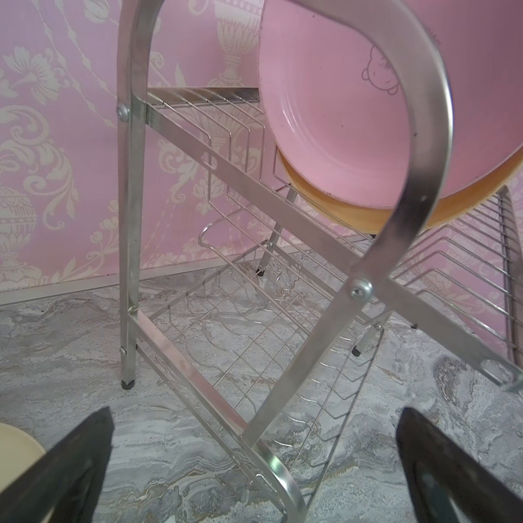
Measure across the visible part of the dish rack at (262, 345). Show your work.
True size ≈ 29.7 cm
Opposite edges: (120, 262), (522, 257)
Apparent size = sqrt((522 - 120)^2 + (262 - 257)^2) = 402 px
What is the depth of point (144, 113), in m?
0.176
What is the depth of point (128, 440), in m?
0.339
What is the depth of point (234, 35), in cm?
36.4
